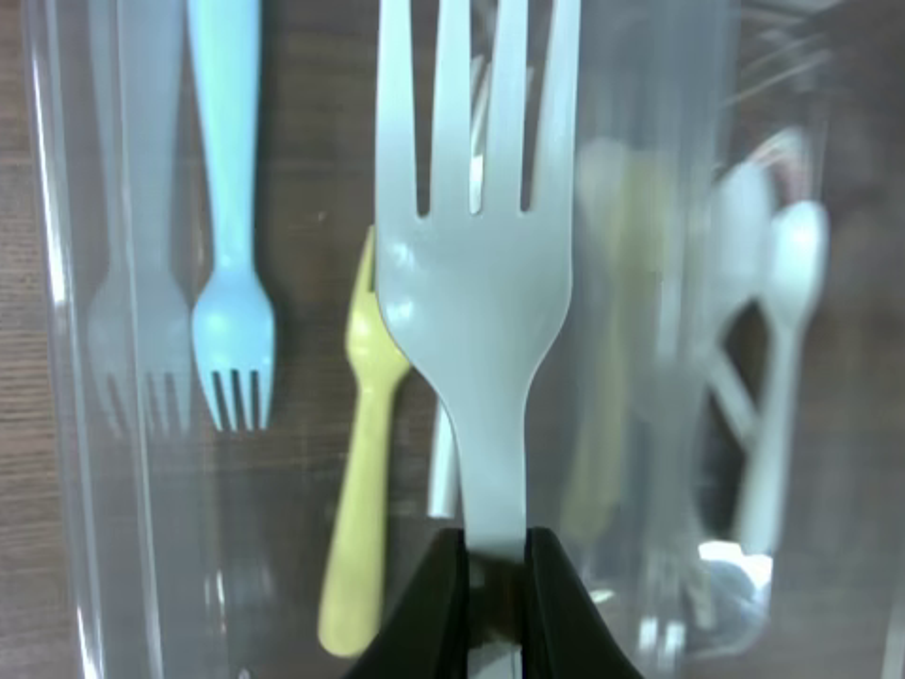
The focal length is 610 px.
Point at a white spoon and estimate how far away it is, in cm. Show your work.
Position in the image: (790, 291)
Edges: (746, 553), (806, 202)
Apparent size = sqrt((806 - 746)**2 + (553 - 202)**2) = 356 px
Physical size ~ 16.2 cm
Distance = focal length * physical size / apparent size = 610 * 16.2 / 356 = 27.8 cm
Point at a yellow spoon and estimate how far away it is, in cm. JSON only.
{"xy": [351, 602], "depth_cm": 23.6}
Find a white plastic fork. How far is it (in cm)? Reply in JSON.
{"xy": [438, 317], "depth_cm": 8.5}
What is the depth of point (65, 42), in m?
0.193
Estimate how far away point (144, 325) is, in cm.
20.9
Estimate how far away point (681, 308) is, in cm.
26.2
